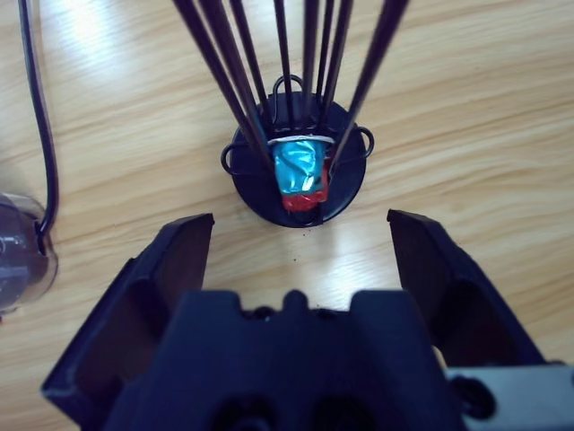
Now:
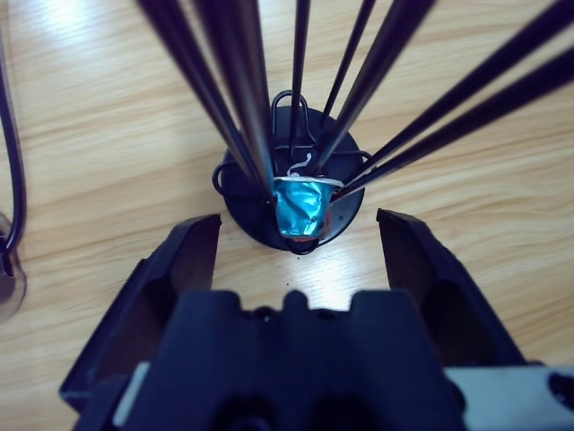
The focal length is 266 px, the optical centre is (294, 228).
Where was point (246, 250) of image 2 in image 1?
[254, 228]
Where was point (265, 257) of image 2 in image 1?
[272, 234]
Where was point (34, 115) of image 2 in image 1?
[65, 113]
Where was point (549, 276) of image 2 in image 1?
[562, 247]
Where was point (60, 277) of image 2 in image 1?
[88, 256]
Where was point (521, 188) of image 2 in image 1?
[526, 159]
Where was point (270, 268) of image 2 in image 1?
[277, 244]
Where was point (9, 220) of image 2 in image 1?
[43, 207]
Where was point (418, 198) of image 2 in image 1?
[420, 173]
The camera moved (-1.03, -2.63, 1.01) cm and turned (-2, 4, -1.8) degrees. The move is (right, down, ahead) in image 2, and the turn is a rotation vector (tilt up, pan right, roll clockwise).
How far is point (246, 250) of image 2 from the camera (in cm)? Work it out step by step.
Match in image 1: (254, 228)
Lens distortion: small
Corrected for the turn = (254, 228) rotated by (2, -4, 1.8) degrees = (235, 217)
Parallax in y = 217 - 250 = -33 px
Pixels from centre = 217 - 228 = -11 px
Depth = (focal length · move down - pixels from centre · move ahead) / parallax = (266 · (-2.63) - (-11) · 1.01) / (-33) = (-699.58 - (-11.11)) / (-33) = -688.47 / (-33) = 20.9 cm
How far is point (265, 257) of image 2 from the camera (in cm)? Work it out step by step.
Match in image 1: (272, 234)
Lens distortion: small
Corrected for the turn = (272, 234) rotated by (2, -4, 1.8) degrees = (253, 224)
Parallax in y = 224 - 257 = -33 px
Pixels from centre = 224 - 228 = -4 px
Depth = (focal length · move down - pixels from centre · move ahead) / parallax = (266 · (-2.63) - (-4) · 1.01) / (-33) = (-699.58 - (-4.04)) / (-33) = -695.54 / (-33) = 21.1 cm
